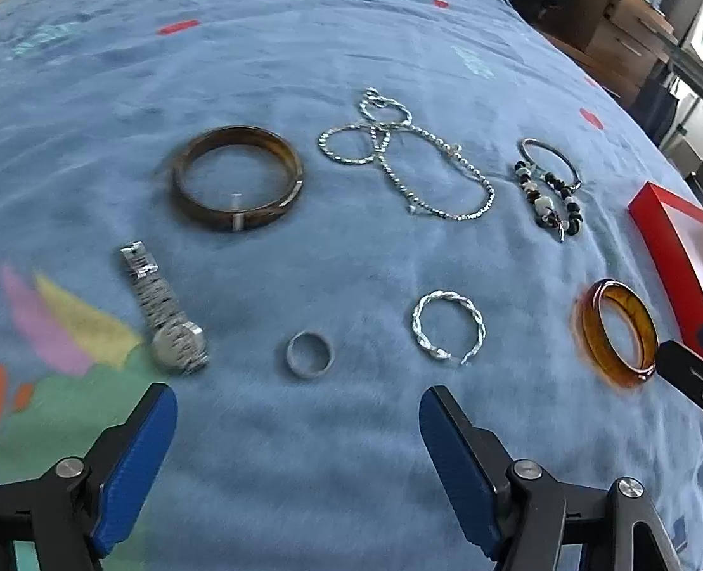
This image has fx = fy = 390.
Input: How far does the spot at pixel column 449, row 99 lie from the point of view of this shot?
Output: 32.7 centimetres
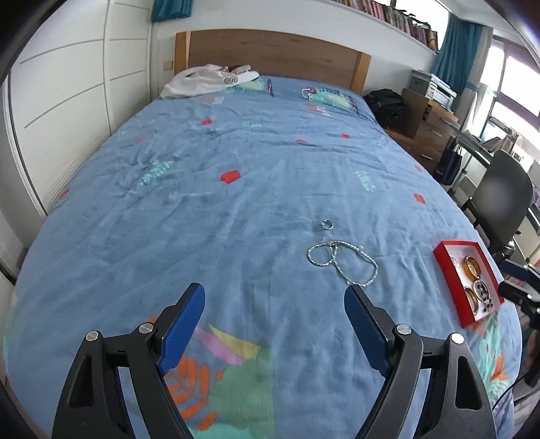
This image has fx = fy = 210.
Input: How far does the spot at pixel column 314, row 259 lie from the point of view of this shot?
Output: 31.9 centimetres
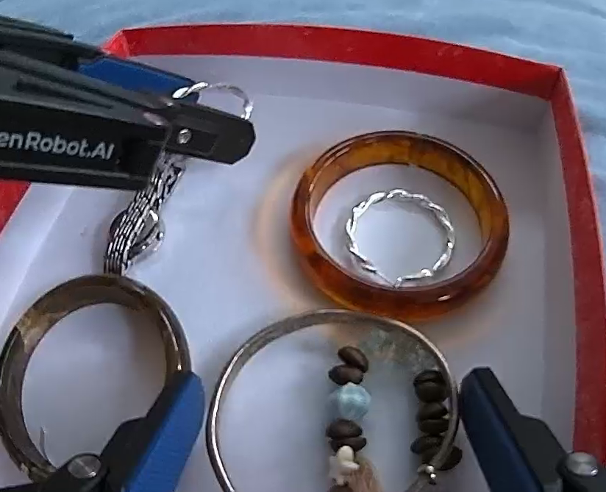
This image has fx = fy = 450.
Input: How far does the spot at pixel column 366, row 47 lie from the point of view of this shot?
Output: 17.2 centimetres
